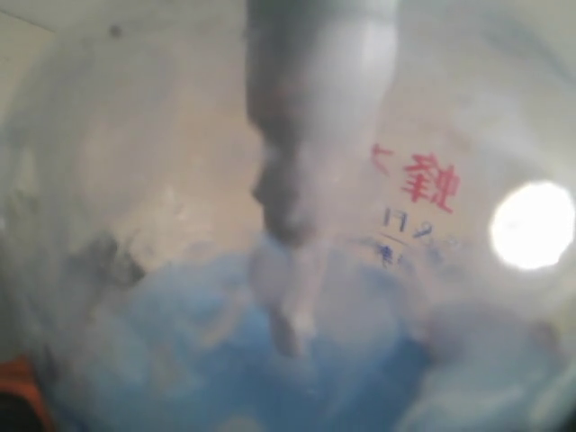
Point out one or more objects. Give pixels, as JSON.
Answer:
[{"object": "dip tube", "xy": [297, 180]}]

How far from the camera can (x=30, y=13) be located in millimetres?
466

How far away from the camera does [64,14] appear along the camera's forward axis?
455 millimetres

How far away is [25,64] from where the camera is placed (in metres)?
0.420

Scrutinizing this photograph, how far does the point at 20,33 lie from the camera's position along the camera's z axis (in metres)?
0.467

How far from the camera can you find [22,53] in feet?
1.435
